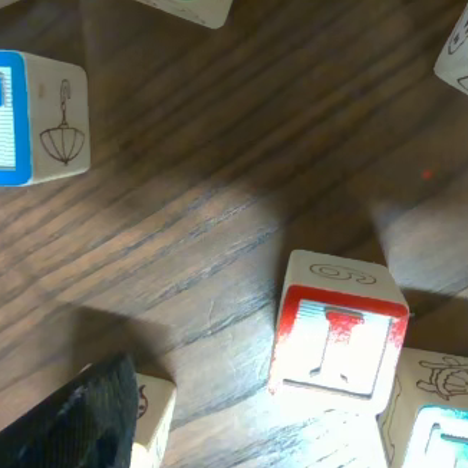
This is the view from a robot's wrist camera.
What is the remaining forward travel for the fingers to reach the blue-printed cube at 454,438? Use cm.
approximately 1.1 centimetres
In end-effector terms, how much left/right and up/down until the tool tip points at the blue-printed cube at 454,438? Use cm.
right by 4.0 centimetres, down by 2.9 centimetres
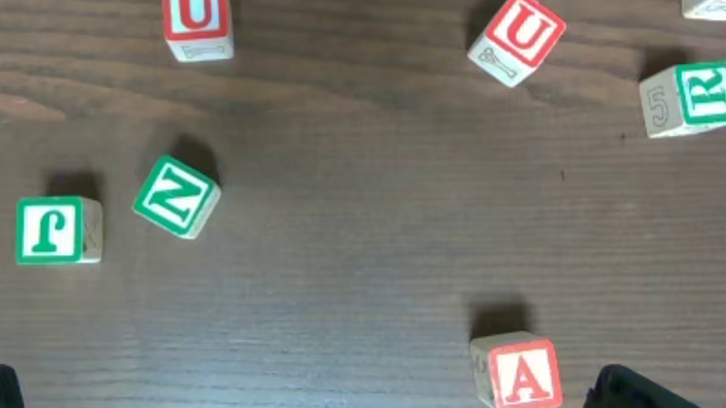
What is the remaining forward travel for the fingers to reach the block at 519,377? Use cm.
approximately 13.2 centimetres
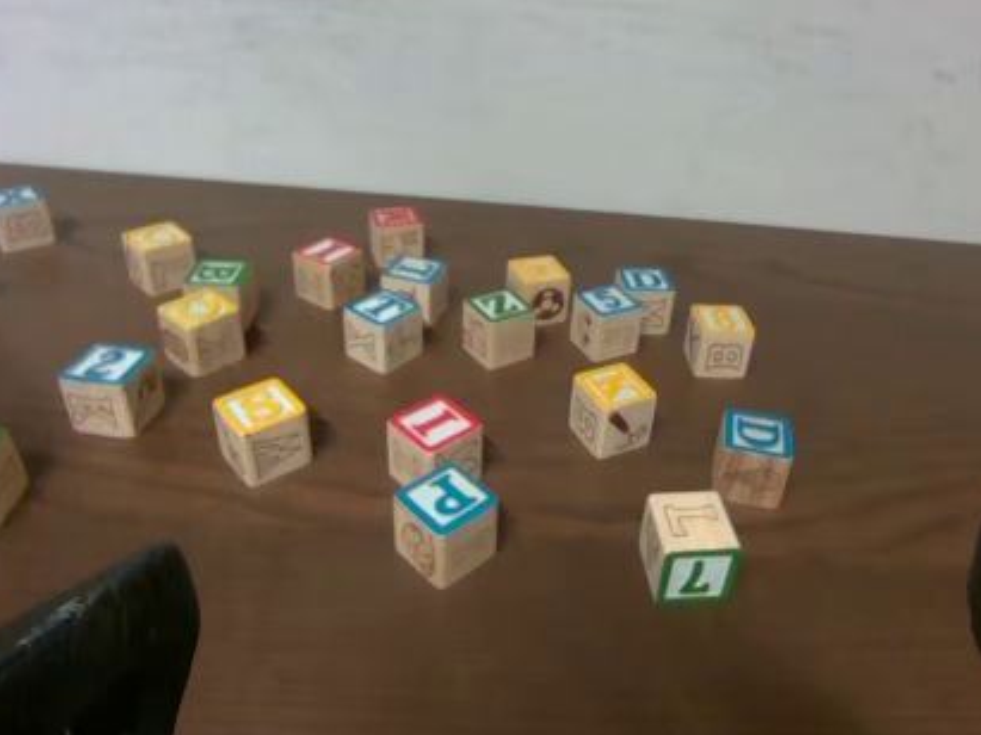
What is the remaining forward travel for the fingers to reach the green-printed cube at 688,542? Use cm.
approximately 15.8 centimetres
